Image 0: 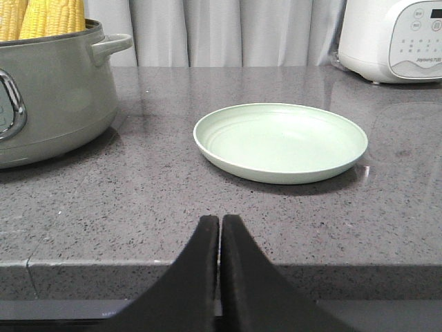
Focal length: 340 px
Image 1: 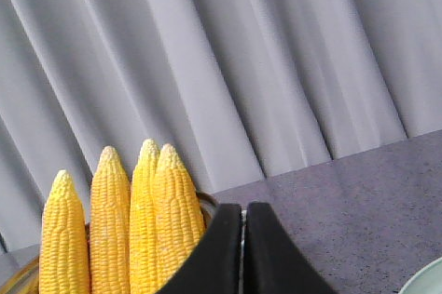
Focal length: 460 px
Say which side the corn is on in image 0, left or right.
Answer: left
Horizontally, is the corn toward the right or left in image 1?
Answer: left
